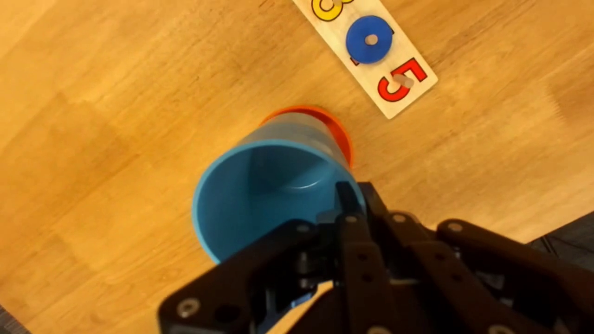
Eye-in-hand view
The actual distance between the surface at (55,129) and the surface at (457,188) is close to 42.0 cm.
The actual distance between the surface at (61,177) and the surface at (35,143) is close to 4.4 cm.
distance from the surface at (141,87) to the surface at (268,84) is roughly 12.7 cm
Seen from the camera, the surface at (457,188) lies at a depth of 33.9 cm.
Depth-wise, the surface at (61,177) exceeds the surface at (268,84) by 5.5 cm.
